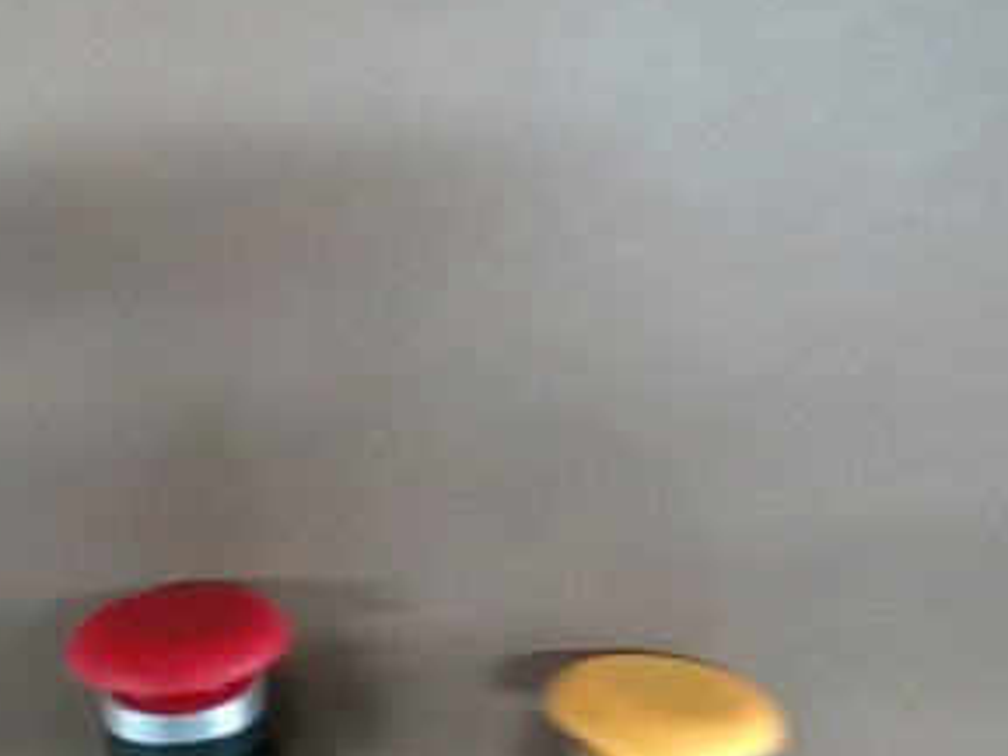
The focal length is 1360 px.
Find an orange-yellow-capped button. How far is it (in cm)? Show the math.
Pixel: (659, 719)
Opposite edges: (551, 721), (785, 721)
Size in the image = 785 - 551 = 234 px
Physical size: about 3.9 cm
Distance from the camera = focal length * physical size / size in the image = 1360 * 3.9 / 234 = 22.7 cm
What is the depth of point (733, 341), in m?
0.24
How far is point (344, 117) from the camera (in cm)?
23.3
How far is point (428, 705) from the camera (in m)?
0.25
